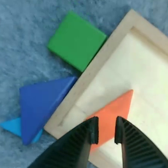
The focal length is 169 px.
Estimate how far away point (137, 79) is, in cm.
14.4
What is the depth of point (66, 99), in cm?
13.9
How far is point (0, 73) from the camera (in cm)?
14.6
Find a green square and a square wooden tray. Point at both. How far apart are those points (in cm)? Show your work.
Green square: pixel (77, 40), depth: about 13.3 cm
Square wooden tray: pixel (93, 70), depth: about 13.6 cm
Offset in the image plane: about 2.6 cm
Depth offset = 13.6 - 13.3 = 0.3 cm
Distance = sqrt(offset in the image plane^2 + depth offset^2) = sqrt(2.6^2 + 0.3^2) = 2.6 cm
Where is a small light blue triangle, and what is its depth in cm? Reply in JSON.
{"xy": [11, 125], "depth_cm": 14.2}
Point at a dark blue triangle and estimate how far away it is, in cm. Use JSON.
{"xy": [41, 104], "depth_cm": 13.5}
